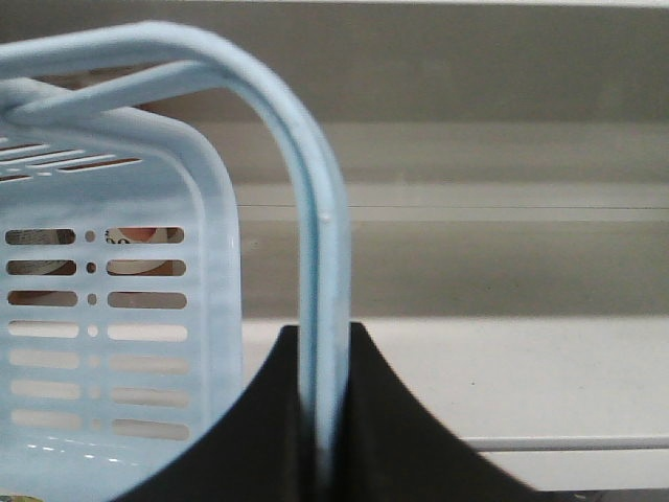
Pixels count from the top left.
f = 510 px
[request] Which is further into the scene, the point at column 450, row 402 or the basket at column 116, row 313?
[reply] The point at column 450, row 402 is further.
[request] Which is further into the scene, the point at column 127, row 391 or the point at column 178, row 68?
[reply] The point at column 127, row 391 is further.
[request] Which is further into the scene, the point at column 613, row 319 or the point at column 365, row 157?
[reply] The point at column 365, row 157 is further.
[request] Which is further into the scene, the point at column 35, row 342 or the point at column 274, row 32?
[reply] The point at column 274, row 32 is further.
[request] what is distance between the point at column 613, row 319 and the basket at column 116, row 313
(Unit: centimetres)
[reply] Around 42.1 cm.
[request] For the log: distance between the point at column 450, row 402 and the point at column 127, row 391? (Unit: centimetres)
[reply] Somewhere around 23.2 cm.
